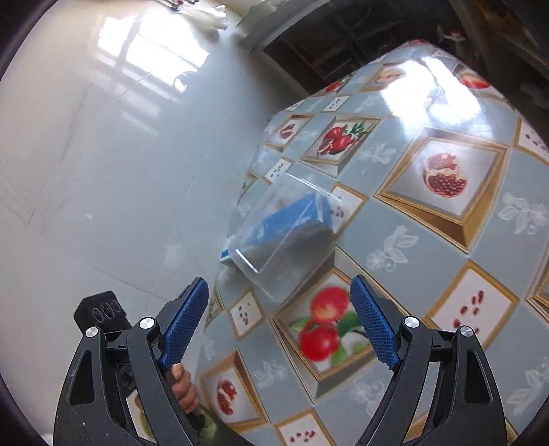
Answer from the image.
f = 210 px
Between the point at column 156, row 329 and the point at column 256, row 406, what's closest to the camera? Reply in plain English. The point at column 156, row 329 is closest.
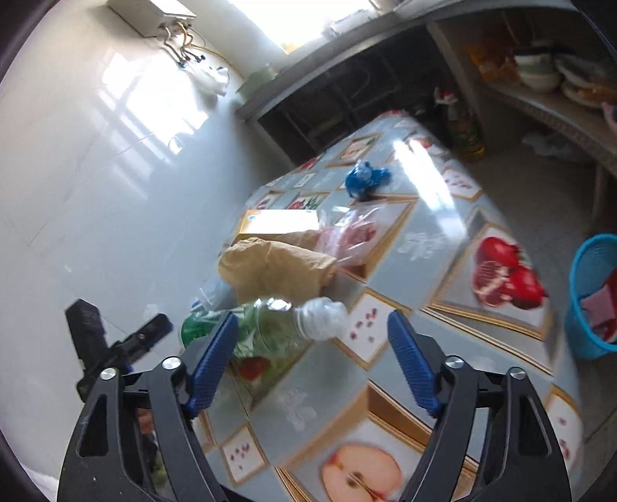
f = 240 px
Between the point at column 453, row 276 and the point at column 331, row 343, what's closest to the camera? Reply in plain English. The point at column 453, row 276 is closest.
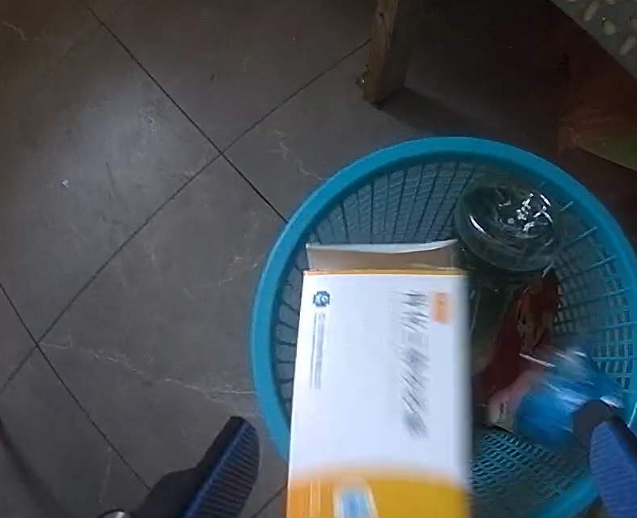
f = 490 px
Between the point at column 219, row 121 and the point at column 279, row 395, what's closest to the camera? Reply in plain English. The point at column 279, row 395 is closest.
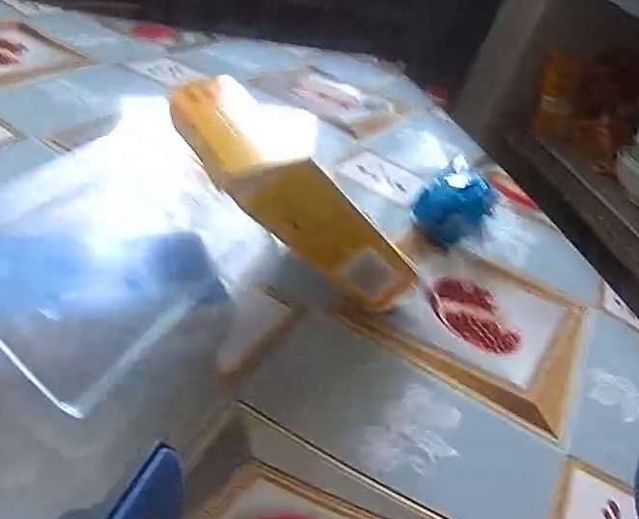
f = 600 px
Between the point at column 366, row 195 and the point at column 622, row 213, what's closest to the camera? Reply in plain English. The point at column 366, row 195 is closest.
